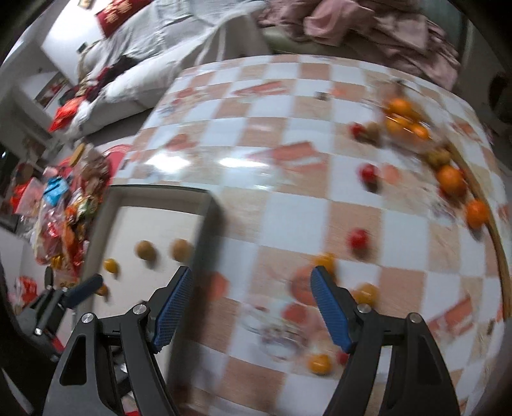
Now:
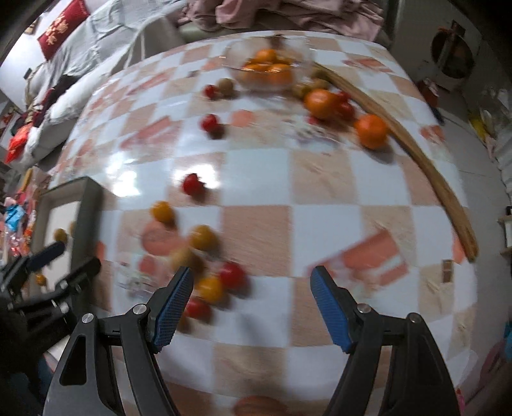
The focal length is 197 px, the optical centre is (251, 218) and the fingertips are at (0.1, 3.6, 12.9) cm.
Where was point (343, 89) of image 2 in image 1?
[458, 163]
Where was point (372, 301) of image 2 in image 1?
[451, 347]
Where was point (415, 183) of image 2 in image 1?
[490, 259]
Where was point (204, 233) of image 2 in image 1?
[372, 293]
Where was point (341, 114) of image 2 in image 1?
[459, 192]
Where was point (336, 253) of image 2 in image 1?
[443, 312]
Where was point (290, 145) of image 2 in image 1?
[428, 215]
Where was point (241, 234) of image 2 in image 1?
[392, 293]
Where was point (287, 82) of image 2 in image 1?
[426, 147]
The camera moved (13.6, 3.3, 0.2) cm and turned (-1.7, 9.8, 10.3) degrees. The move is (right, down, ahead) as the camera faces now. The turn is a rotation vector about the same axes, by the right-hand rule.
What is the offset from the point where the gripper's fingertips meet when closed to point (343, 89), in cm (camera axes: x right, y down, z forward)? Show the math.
In image 1: (458, 163)
Lens distortion: too large to triangulate
Depth ≈ 20.3 cm
Right of the camera ≈ 12.5 cm
Down from the camera ≈ -17.4 cm
Offset = (right, down, depth) - fingertips = (12.5, -17.4, 20.3) - (0.1, 3.6, 12.9) = (12.4, -21.0, 7.4) cm
Would the fingertips close on that exact spot? no
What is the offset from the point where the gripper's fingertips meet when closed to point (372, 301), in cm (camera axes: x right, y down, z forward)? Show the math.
In image 1: (451, 347)
Lens distortion: too large to triangulate
Depth ≈ 13.9 cm
Right of the camera ≈ 10.8 cm
Down from the camera ≈ 7.4 cm
Offset = (right, down, depth) - fingertips = (10.8, 7.4, 13.9) - (0.1, 3.6, 12.9) = (10.7, 3.8, 1.0) cm
Would the fingertips close on that exact spot? no
